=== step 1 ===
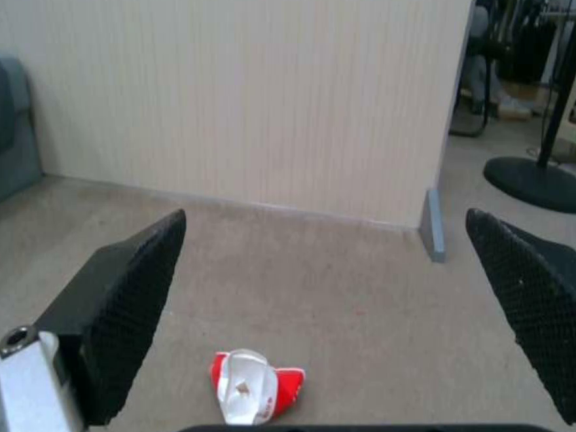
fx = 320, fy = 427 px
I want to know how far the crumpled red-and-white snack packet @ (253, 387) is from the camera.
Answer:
489 millimetres
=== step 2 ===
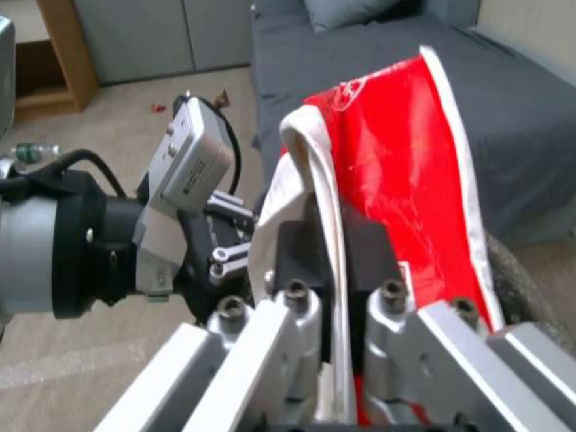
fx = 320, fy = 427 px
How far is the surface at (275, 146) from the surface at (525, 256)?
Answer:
689 millimetres
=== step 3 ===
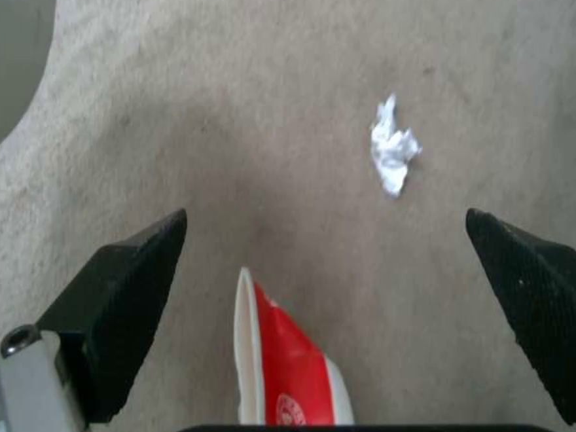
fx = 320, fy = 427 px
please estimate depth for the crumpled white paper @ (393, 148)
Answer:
331 millimetres
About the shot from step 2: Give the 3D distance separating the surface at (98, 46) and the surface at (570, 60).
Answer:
2192 millimetres
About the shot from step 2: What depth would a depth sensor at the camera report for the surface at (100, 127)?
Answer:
1670 millimetres
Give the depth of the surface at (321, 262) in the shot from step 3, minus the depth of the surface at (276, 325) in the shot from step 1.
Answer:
-361 millimetres
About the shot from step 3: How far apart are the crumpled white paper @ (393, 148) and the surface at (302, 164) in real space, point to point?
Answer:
95 millimetres
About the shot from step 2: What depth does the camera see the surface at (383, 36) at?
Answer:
1026 millimetres
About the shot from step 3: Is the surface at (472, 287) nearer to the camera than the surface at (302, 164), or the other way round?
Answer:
the surface at (472, 287)
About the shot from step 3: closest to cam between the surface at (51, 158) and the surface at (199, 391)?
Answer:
the surface at (199, 391)
